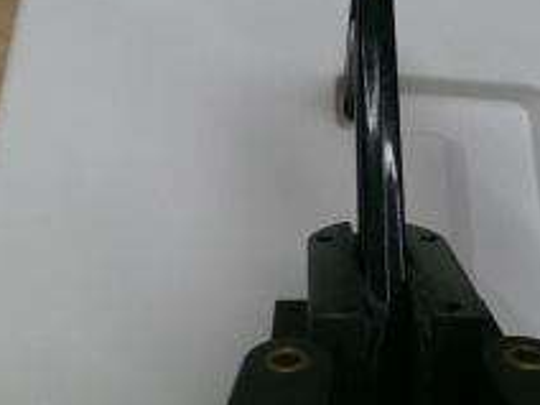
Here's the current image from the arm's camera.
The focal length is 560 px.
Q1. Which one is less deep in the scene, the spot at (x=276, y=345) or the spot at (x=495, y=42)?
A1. From the camera's viewpoint, the closer of the spot at (x=276, y=345) and the spot at (x=495, y=42) is the spot at (x=276, y=345).

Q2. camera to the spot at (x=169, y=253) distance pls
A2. From the viewpoint of this photo, the spot at (x=169, y=253) is 194 mm away.

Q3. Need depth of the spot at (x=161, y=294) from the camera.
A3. The z-distance from the camera to the spot at (x=161, y=294) is 190 mm.

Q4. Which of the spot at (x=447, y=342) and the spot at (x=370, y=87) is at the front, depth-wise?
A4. Of the spot at (x=447, y=342) and the spot at (x=370, y=87), nearest the camera position is the spot at (x=447, y=342).

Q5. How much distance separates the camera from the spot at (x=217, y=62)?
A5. The camera sees the spot at (x=217, y=62) at a depth of 219 mm.

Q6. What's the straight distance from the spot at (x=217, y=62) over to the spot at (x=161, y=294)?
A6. The Euclidean distance from the spot at (x=217, y=62) to the spot at (x=161, y=294) measures 91 mm.

